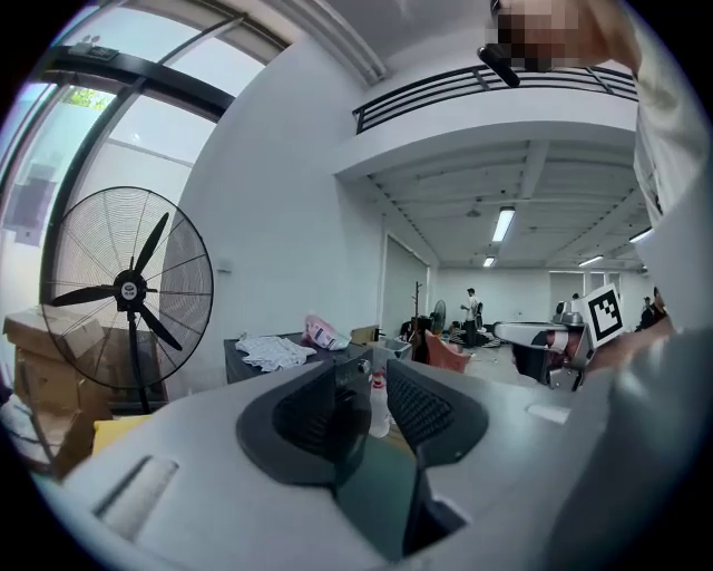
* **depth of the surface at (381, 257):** 94 in
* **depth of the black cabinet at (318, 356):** 26 in
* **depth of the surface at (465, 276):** 205 in
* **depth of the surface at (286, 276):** 48 in
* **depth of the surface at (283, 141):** 42 in
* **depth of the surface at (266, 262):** 43 in
